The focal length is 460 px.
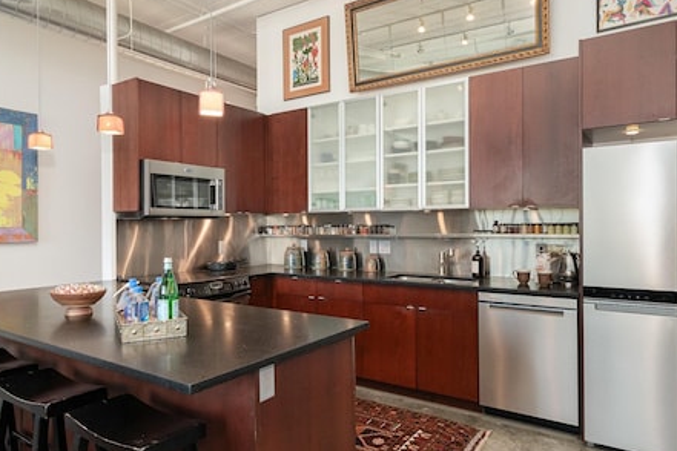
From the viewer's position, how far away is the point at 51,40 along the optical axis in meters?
4.70

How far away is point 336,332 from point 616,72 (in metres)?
2.45

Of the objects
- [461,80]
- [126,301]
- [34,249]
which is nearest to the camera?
[126,301]

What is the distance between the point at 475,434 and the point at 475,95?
252 cm

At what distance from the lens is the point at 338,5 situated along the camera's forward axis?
4758 mm

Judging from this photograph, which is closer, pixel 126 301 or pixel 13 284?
pixel 126 301

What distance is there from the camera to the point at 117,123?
3072 mm

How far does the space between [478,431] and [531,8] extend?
318 centimetres

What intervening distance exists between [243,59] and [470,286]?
4.72 meters

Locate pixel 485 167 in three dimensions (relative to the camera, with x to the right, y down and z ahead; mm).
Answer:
(1154, -451, 3698)

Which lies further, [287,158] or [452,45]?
[287,158]

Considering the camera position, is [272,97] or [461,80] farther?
[272,97]

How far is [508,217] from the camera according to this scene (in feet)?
12.9

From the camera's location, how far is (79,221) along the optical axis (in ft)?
16.3

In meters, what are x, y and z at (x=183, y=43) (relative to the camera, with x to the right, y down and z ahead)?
(-1.75, -2.04, 5.15)

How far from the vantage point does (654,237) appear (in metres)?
2.78

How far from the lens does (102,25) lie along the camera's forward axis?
14.0ft

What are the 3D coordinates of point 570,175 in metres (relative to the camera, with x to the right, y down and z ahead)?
(1.65, -0.35, 3.37)

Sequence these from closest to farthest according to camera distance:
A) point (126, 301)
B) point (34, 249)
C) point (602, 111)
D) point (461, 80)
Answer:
point (126, 301), point (602, 111), point (461, 80), point (34, 249)

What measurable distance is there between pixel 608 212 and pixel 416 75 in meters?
2.01

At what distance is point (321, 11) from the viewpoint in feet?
16.0

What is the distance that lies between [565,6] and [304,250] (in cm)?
314

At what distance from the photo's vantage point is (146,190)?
380 centimetres
